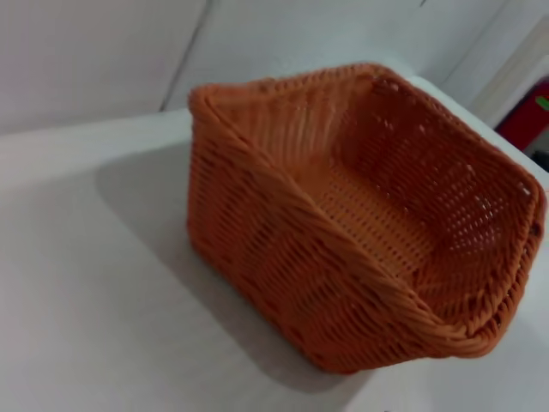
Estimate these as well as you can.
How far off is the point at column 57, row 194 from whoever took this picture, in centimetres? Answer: 30.7 centimetres
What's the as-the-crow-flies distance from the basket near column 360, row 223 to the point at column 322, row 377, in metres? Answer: 0.158 metres
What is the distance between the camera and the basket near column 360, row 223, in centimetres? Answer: 42.7 centimetres
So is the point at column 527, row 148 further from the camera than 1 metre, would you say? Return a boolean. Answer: true
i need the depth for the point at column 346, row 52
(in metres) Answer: 0.604 metres
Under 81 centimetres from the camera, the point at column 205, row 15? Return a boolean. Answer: true
